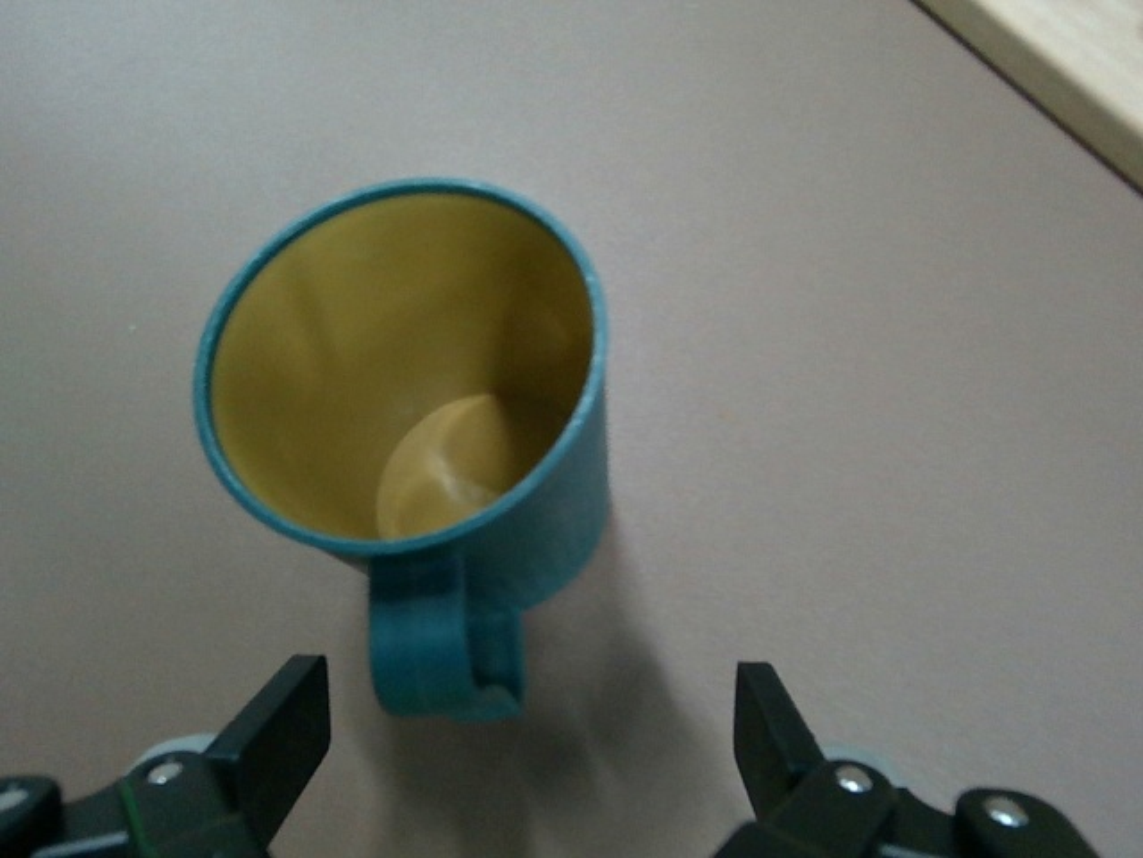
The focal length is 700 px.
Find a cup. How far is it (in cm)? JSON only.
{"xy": [399, 370], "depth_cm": 19.9}
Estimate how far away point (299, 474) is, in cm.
16.7
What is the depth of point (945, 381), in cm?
22.6
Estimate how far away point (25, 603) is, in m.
0.22
